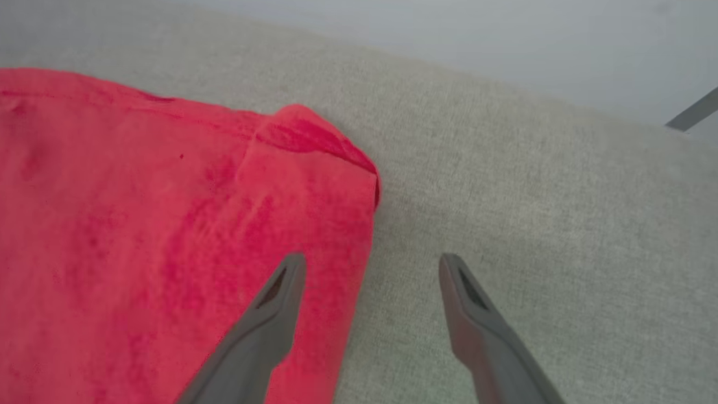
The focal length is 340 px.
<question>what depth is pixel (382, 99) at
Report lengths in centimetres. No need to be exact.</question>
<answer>21 cm</answer>
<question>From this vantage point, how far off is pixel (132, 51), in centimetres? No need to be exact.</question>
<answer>24 cm</answer>
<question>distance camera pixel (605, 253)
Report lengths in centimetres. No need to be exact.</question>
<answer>17 cm</answer>
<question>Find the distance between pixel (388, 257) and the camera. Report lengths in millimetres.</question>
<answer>174 mm</answer>
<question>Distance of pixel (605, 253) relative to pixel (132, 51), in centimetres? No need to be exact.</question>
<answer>33 cm</answer>
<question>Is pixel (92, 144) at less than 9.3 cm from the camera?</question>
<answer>no</answer>
